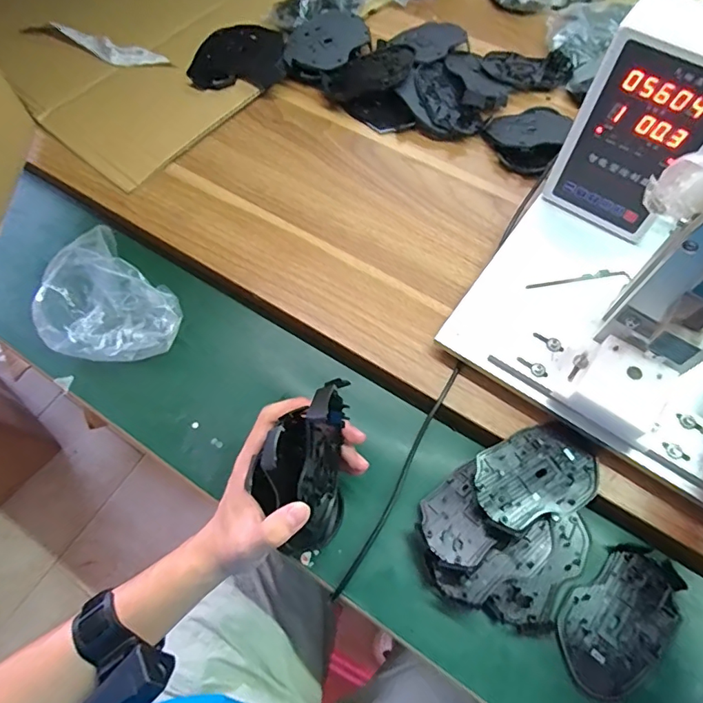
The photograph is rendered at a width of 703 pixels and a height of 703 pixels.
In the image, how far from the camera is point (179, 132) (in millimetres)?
589

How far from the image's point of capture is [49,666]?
380 millimetres

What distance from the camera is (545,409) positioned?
434 millimetres

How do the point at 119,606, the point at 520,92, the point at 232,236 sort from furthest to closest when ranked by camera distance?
1. the point at 520,92
2. the point at 232,236
3. the point at 119,606

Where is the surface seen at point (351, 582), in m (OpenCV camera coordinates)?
(0.000, 0.194, 0.415)

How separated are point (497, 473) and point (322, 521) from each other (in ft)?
0.503

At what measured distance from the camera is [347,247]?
534 mm

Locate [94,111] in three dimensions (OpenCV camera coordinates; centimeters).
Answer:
(-32.1, -30.0, 62.0)

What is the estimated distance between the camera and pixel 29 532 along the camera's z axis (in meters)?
1.160

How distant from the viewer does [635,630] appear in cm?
39.1

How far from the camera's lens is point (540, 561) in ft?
1.329

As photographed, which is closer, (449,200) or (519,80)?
(449,200)

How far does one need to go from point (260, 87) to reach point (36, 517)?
1119 mm

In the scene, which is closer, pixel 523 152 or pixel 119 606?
pixel 119 606

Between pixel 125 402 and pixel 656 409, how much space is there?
1.557ft

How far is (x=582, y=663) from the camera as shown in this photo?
38.6 centimetres

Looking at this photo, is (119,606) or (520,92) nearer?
(119,606)

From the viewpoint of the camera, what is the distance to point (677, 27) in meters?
0.362

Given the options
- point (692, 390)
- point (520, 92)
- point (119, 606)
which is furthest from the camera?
point (520, 92)

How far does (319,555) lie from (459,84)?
0.565 metres

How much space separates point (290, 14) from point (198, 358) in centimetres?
46.4

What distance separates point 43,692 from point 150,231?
42.9 centimetres

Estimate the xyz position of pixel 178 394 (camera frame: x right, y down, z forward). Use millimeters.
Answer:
(-173, 43, 495)
